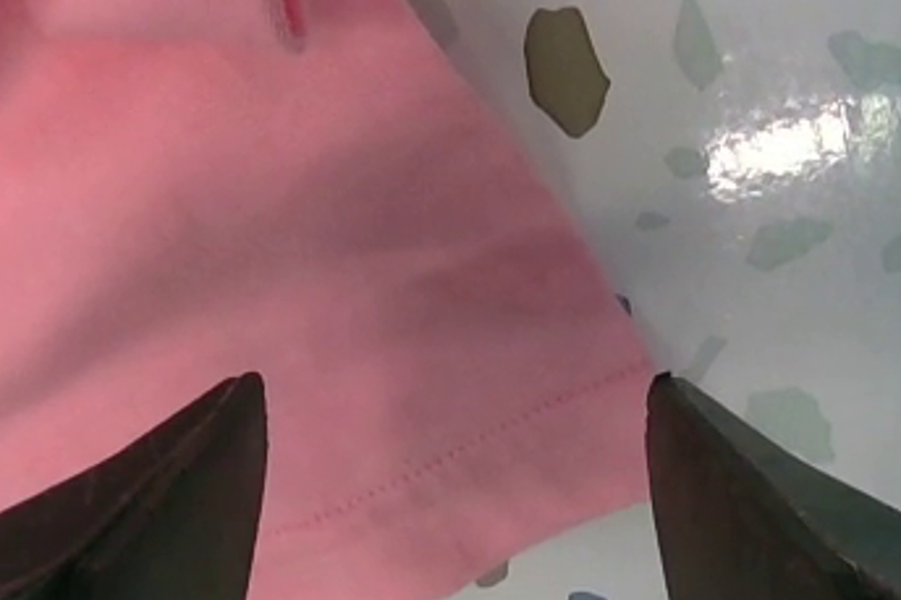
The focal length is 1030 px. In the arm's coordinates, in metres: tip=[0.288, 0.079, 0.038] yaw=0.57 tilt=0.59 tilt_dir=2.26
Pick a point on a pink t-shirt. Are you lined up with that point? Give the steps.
Pink t-shirt: at (32, 108)
Where the gripper would land: (470, 333)
Gap right in the picture: about -0.065 m
Gap up in the picture: about 0.042 m
Picture right, in the arm's axes = (cos(yaw), sin(yaw)) = (cos(0.57), sin(0.57)) = (0.842, 0.540)
Picture up, in the arm's axes = (-sin(yaw), cos(yaw)) = (-0.540, 0.842)
Move = gap right * picture right + gap up * picture up = -0.065 * (0.842, 0.540) + 0.042 * (-0.540, 0.842) = (-0.077, 0.000) m
New position = tip + move = (0.288, 0.079) + (-0.077, 0.000) = (0.211, 0.079) m
Distance to move = sqrt((-0.077)^2 + 0.000^2) = 0.077 m
Lined up (within 0.02 m)? 0.077 >= 0.02, so no
